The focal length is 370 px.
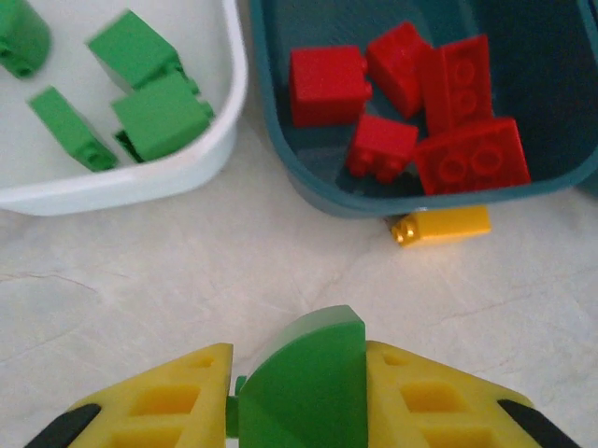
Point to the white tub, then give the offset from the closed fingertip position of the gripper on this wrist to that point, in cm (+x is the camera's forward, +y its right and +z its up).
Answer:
[140,182], offset (5.9, -6.4, 5.3)

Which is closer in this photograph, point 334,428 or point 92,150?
point 334,428

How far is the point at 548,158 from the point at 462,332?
106 millimetres

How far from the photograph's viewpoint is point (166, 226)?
0.692ft

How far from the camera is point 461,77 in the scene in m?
0.200

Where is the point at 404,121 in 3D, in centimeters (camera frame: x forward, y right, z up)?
(22.9, 6.9, 6.5)

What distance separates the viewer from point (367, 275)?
0.690 ft

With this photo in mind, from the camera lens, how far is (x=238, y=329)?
200mm

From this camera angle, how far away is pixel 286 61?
235 mm

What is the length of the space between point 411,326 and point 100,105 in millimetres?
227

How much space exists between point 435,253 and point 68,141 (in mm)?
208

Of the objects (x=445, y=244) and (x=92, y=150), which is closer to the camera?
(x=92, y=150)

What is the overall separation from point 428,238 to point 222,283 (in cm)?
11.3

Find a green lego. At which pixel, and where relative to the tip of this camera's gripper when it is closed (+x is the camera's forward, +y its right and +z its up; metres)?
(313, 392), offset (-0.016, 0.003, 0.000)

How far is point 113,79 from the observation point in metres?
0.219

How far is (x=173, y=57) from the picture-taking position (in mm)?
199

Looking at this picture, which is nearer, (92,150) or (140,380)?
(140,380)

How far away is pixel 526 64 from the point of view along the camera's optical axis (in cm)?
21.3

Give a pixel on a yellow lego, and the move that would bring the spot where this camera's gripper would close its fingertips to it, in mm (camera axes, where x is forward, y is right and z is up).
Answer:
(441,225), offset (93, 74, 35)

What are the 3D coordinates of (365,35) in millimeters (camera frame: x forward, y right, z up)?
(245, 49, 128)
